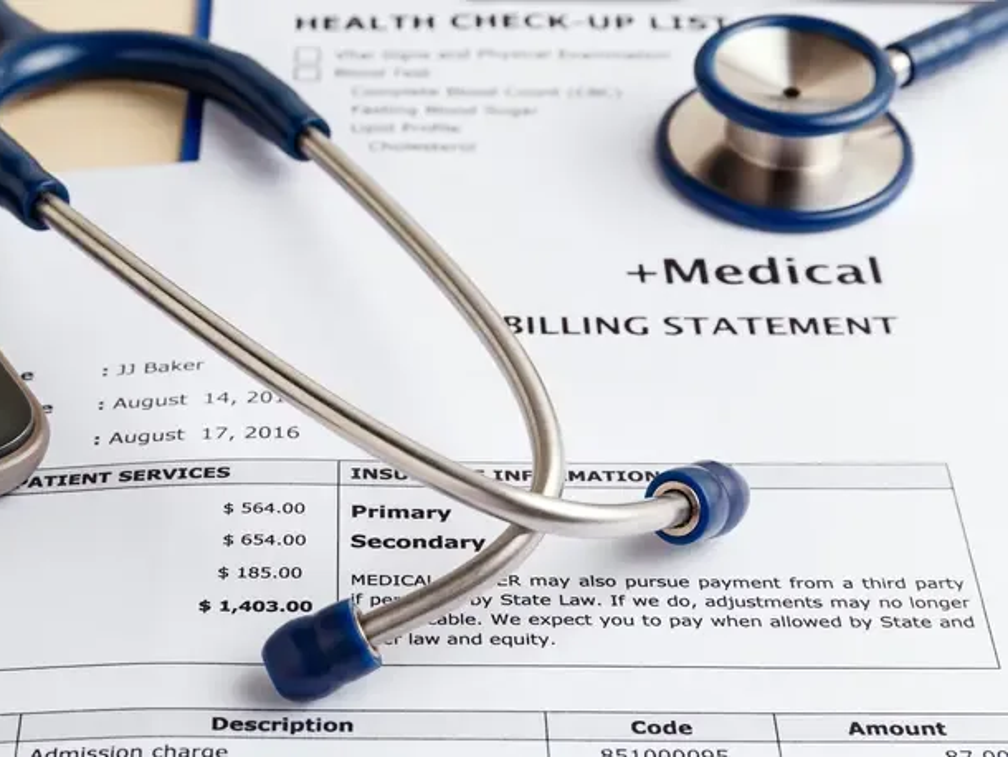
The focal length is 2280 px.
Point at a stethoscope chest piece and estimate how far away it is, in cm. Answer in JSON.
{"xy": [787, 128], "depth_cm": 40.2}
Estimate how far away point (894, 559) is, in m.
0.359
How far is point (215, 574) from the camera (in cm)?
36.3
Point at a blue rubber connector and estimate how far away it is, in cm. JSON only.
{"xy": [319, 653], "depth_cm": 34.0}
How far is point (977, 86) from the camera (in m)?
0.440
